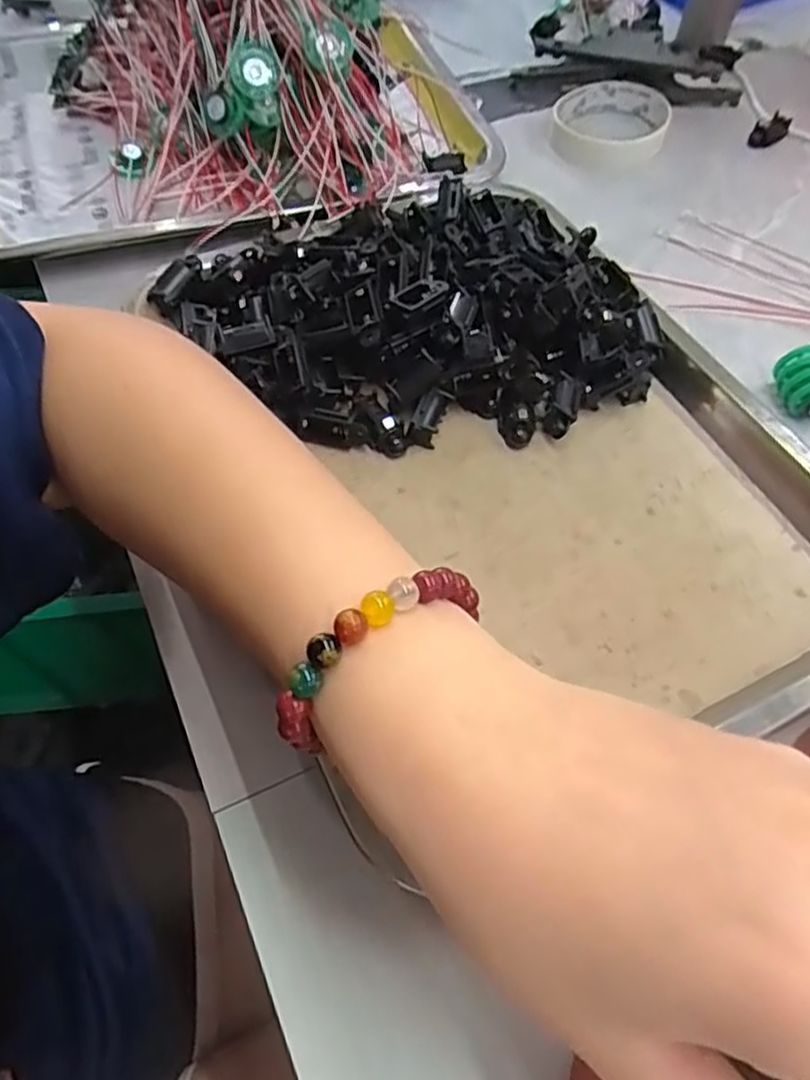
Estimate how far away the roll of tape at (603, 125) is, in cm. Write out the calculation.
Endpoints: (551, 121), (671, 121)
Physical size ≈ 8.6 cm
Size in pixels = 671 - 551 = 120 px
Focal length ≈ 700 px
Distance = focal length × physical size / size in pixels = 700 × 8.6 / 120 = 50.2 cm
